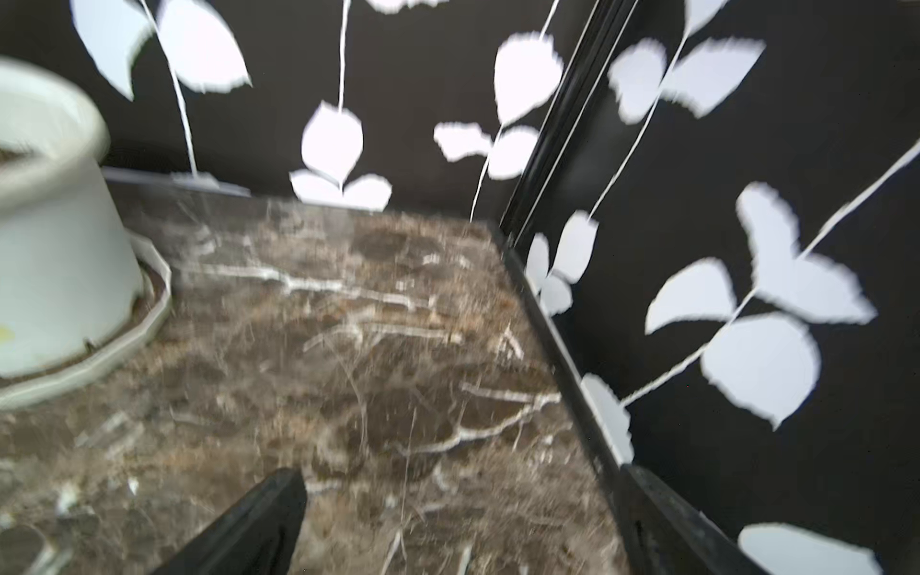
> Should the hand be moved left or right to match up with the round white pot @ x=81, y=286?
left
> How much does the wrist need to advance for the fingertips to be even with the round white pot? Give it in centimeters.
13.7 centimetres
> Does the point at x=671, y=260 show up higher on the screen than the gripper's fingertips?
yes
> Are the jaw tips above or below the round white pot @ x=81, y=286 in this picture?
below
